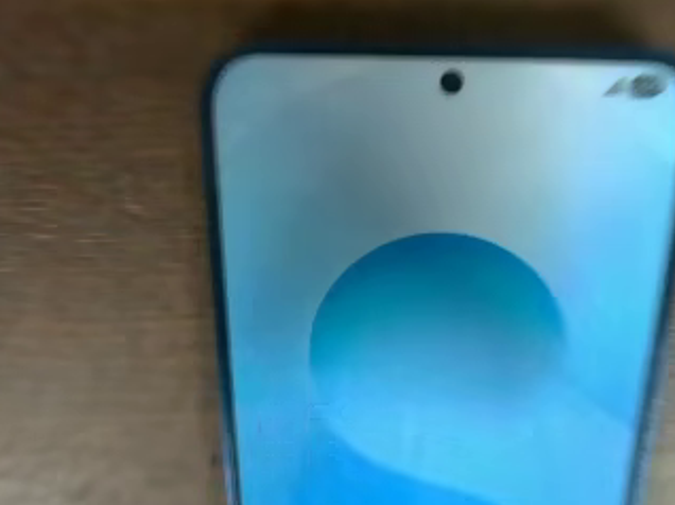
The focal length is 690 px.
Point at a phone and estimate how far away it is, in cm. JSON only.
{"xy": [446, 189], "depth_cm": 10.9}
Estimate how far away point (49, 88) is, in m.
0.115
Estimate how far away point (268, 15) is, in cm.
11.1
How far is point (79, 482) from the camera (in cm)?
14.3
